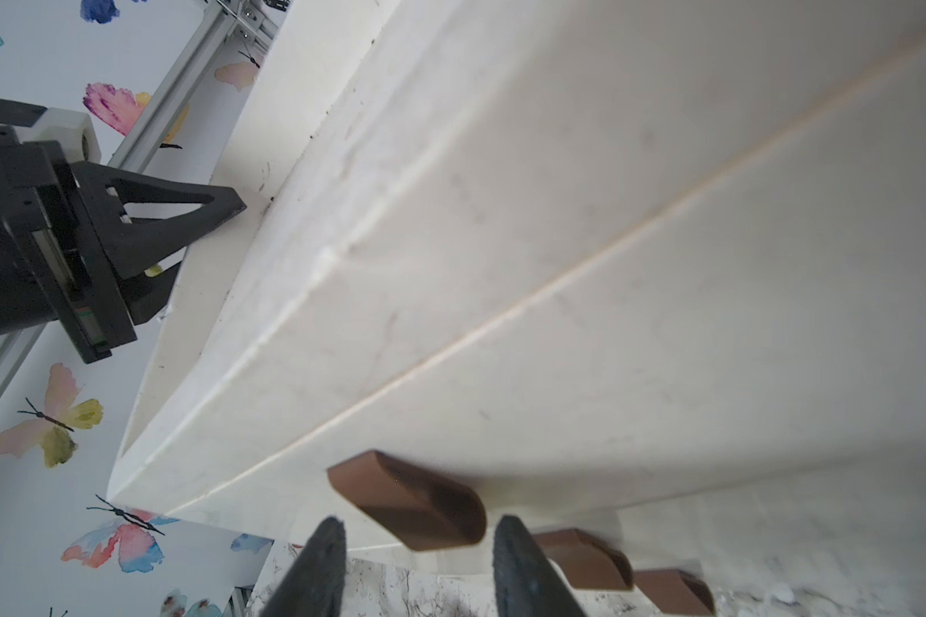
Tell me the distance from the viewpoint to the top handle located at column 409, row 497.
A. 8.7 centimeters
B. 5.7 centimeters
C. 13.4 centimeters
A
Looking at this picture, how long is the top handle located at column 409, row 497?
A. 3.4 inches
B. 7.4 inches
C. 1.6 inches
C
